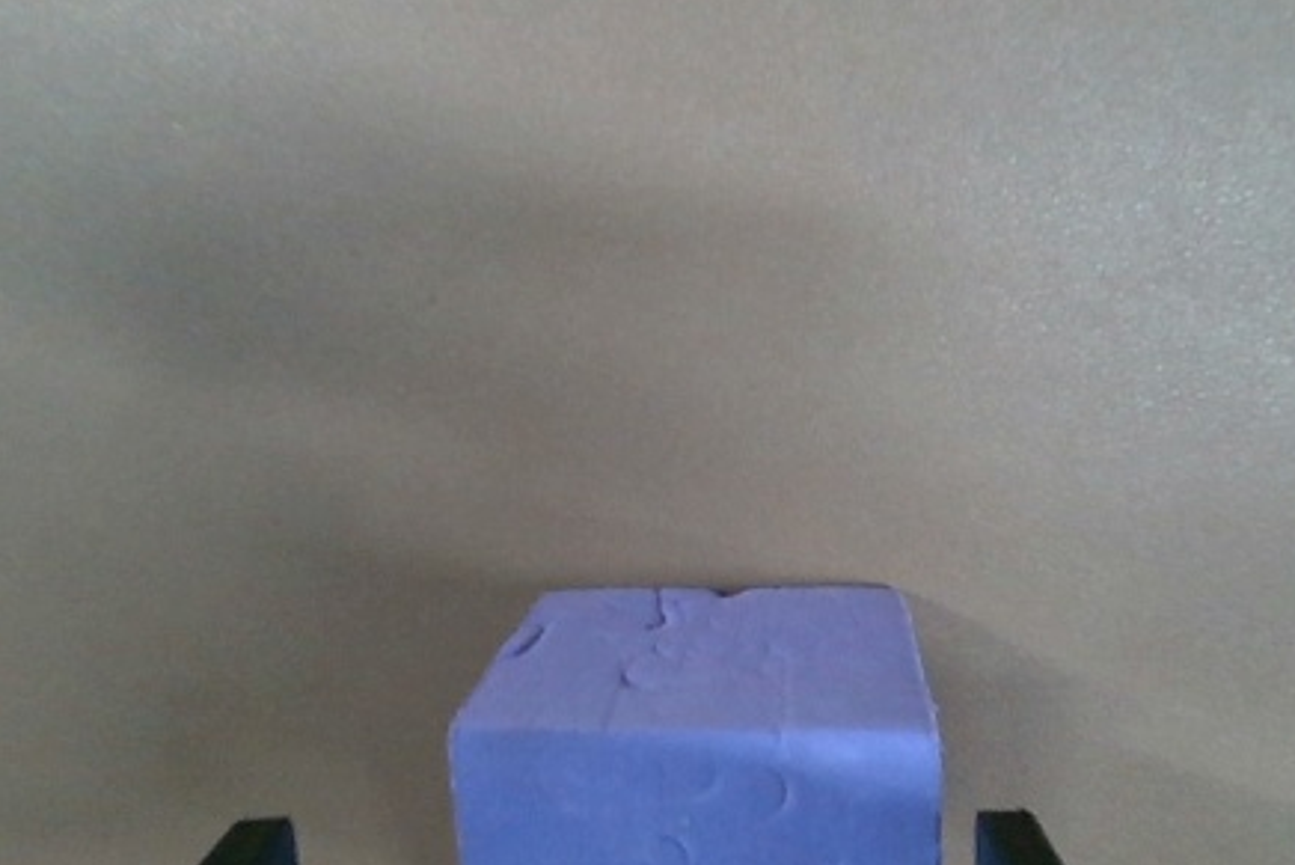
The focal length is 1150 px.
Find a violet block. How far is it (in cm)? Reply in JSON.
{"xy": [699, 771], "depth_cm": 13.4}
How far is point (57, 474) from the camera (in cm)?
19.3
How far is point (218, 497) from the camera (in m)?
0.192
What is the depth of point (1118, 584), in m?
0.187
